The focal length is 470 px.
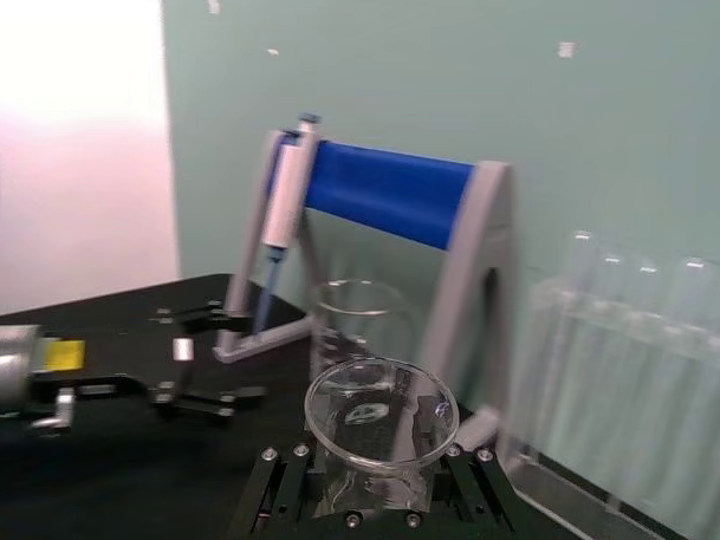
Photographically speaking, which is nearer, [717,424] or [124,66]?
[717,424]

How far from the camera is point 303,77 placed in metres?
0.621

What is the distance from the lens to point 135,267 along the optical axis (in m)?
1.005

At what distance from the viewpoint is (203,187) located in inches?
35.28

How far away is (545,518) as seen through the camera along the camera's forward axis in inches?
14.80

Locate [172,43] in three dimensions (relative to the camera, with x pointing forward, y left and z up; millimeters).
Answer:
(882, 363, 438)

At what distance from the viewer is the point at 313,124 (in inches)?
18.32

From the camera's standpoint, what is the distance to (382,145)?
1.770 ft

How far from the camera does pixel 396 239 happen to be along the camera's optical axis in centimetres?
55.0

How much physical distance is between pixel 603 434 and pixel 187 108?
2.814 feet

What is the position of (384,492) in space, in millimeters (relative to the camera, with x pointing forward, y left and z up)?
(132, -7, -63)

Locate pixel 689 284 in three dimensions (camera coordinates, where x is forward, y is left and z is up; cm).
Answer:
(28.8, -20.3, -0.9)

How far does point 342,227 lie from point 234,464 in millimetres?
320

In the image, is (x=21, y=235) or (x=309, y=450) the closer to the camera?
(x=309, y=450)

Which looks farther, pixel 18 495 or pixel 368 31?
pixel 368 31

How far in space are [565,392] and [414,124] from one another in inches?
12.03

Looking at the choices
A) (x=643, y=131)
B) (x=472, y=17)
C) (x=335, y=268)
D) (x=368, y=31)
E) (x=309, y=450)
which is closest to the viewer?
(x=309, y=450)

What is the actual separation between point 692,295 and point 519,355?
7.10 inches

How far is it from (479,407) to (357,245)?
9.57 inches

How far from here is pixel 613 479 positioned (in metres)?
0.404

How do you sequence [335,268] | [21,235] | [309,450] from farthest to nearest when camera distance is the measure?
1. [21,235]
2. [335,268]
3. [309,450]

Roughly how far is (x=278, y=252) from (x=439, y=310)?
0.192 metres

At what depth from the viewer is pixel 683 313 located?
0.301 meters
